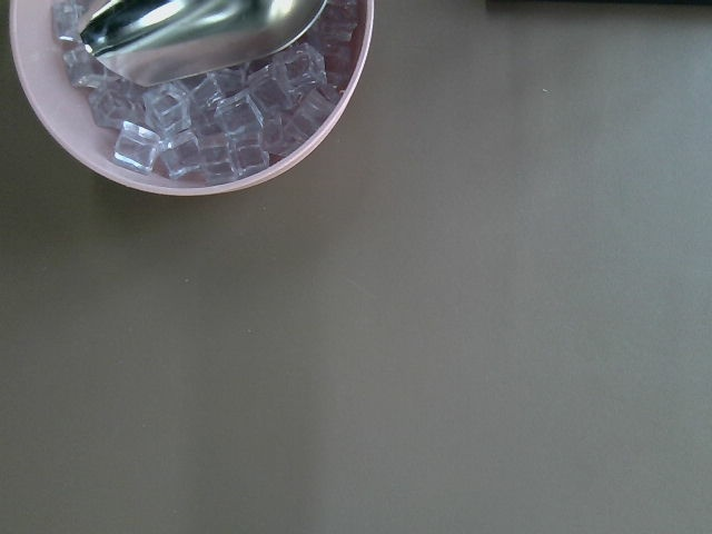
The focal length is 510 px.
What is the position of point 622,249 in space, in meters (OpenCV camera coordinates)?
(0.182, -0.011, 0.354)

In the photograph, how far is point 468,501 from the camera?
355mm

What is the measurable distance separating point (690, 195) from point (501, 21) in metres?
0.18

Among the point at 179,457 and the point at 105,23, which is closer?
the point at 105,23

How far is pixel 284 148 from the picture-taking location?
0.30m

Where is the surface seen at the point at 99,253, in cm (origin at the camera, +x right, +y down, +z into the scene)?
(-18.6, -0.9, 37.1)

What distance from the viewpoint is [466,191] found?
360 millimetres

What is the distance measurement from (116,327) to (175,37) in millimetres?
205

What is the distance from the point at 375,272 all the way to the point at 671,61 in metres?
0.25

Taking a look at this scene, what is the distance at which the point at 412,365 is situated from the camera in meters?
0.36

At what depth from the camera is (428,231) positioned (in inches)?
14.19

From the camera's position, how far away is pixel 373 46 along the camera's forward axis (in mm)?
365

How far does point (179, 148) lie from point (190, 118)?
0.02 metres

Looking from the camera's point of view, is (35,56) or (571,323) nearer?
(35,56)

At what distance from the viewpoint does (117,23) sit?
0.928ft

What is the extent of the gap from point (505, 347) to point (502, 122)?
6.16 inches

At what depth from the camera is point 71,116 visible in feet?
0.99

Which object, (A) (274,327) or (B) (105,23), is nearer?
(B) (105,23)

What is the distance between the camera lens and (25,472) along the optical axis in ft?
1.22

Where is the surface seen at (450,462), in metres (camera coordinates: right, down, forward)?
(0.064, 0.137, 0.357)

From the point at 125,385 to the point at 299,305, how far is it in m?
0.14
